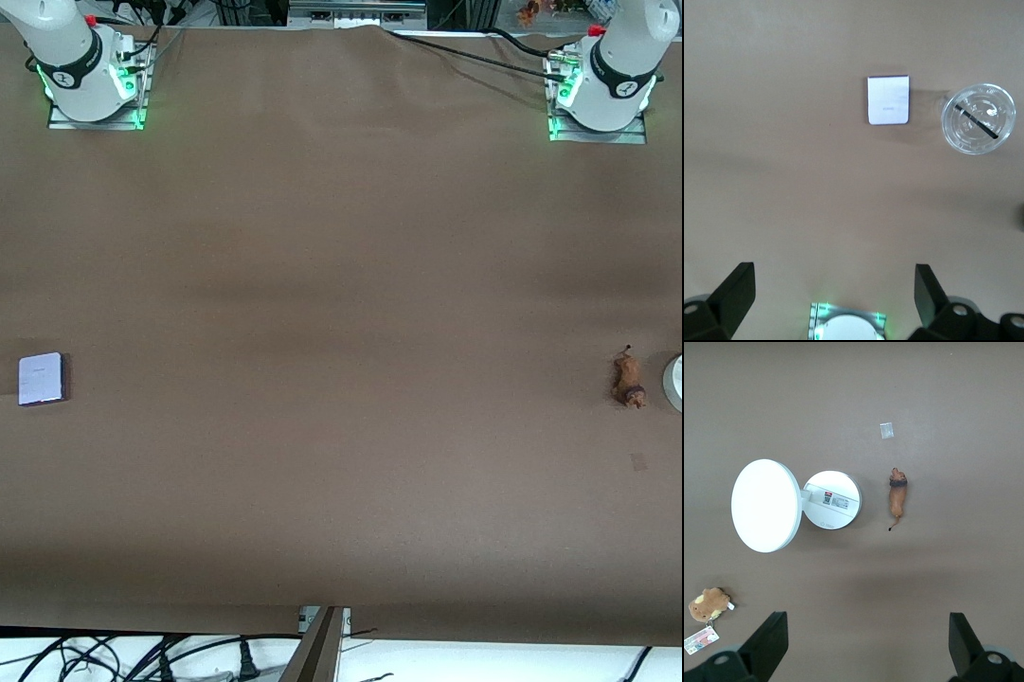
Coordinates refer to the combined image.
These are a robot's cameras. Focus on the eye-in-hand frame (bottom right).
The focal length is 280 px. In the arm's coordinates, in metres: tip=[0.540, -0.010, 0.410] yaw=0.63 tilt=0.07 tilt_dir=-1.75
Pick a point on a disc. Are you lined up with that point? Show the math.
Disc: pixel (831, 500)
Where the gripper would land: (892, 516)
Error right in the image ≈ -0.121 m
Error up in the image ≈ 0.040 m
Image right, in the arm's axes = (cos(yaw), sin(yaw)) = (cos(0.63), sin(0.63)) = (0.808, 0.589)
Image up, in the arm's axes = (-sin(yaw), cos(yaw)) = (-0.589, 0.808)
Move = error right * image right + error up * image up = -0.121 * (0.808, 0.589) + 0.040 * (-0.589, 0.808) = (-0.121, -0.039) m
New position = tip + move = (0.540, -0.010) + (-0.121, -0.039) = (0.419, -0.049) m
Length of the move = sqrt((-0.121)^2 + (-0.039)^2) = 0.127 m
Lined up (within 0.02 m)? 0.127 >= 0.02, so no
